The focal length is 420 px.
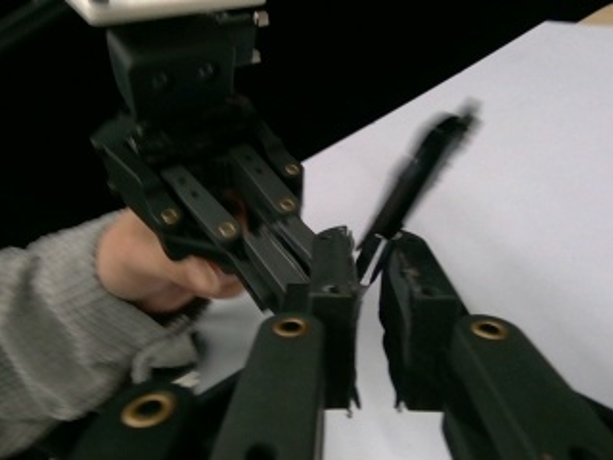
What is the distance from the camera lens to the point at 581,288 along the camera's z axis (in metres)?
0.219

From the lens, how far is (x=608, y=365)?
0.607 ft

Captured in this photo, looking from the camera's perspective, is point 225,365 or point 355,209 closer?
point 225,365

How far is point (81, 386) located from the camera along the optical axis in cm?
27.4

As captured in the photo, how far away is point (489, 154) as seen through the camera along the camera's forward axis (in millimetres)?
351

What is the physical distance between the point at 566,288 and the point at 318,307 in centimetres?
20.6

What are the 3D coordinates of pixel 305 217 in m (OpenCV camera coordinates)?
(-0.001, -0.013, 0.418)

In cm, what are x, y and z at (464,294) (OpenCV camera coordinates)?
(9.8, 4.0, 25.5)

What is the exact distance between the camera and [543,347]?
206mm

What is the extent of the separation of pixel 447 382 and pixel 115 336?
0.241 m

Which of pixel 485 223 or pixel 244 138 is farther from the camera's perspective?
pixel 485 223

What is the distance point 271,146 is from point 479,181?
21.0 centimetres

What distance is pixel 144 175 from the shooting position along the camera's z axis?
17.0 cm

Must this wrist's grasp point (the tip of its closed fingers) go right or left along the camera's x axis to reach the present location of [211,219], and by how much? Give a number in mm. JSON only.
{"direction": "left", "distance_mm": 49}

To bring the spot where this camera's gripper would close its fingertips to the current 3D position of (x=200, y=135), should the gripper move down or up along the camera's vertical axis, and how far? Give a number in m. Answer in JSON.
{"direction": "up", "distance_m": 0.049}

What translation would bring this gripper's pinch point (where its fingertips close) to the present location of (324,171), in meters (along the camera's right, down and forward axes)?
(0.008, -0.073, 0.362)

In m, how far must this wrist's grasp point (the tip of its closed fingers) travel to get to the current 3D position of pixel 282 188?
0.072

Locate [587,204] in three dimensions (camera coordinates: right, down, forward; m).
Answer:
(0.181, -0.017, 0.260)

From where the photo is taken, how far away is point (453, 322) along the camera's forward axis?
0.231 feet

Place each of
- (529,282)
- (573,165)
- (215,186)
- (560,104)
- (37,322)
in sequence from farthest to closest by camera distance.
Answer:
(560,104), (573,165), (37,322), (529,282), (215,186)

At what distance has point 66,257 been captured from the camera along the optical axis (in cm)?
25.9

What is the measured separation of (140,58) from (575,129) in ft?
1.050

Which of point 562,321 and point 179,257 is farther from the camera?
point 562,321

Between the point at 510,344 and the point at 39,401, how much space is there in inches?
12.26

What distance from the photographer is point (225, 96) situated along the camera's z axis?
0.652 ft

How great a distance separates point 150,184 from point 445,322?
0.133m

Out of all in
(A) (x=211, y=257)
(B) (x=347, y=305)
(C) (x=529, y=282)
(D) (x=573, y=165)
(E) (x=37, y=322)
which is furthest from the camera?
(D) (x=573, y=165)
